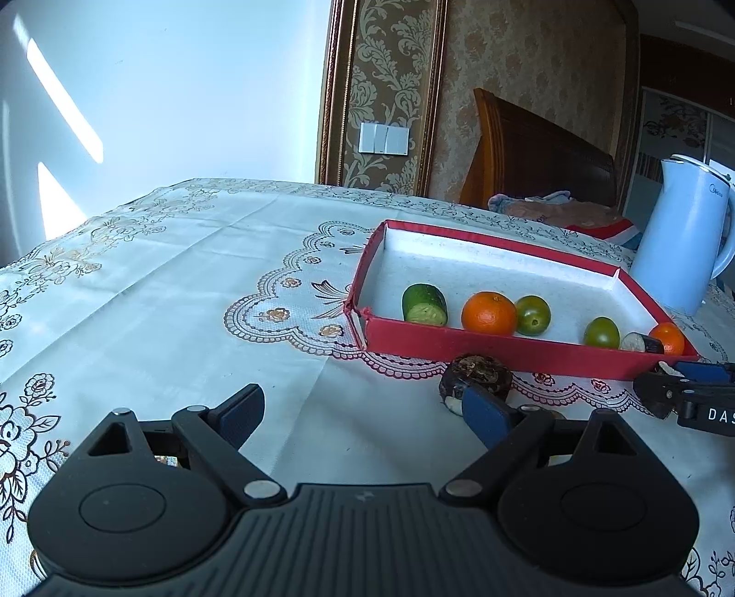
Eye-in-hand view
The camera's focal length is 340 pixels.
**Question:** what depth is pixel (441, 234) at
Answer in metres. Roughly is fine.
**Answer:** Looks like 0.37 metres.

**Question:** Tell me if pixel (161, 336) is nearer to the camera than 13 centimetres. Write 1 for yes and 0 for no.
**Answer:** 0

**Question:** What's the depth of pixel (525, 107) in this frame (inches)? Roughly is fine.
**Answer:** About 50 inches.

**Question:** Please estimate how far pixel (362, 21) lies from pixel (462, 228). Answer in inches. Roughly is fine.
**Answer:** The distance is about 28 inches.

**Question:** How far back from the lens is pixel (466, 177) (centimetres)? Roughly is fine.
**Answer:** Approximately 127 centimetres.

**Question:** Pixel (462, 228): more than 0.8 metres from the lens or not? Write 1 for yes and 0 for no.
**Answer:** 0

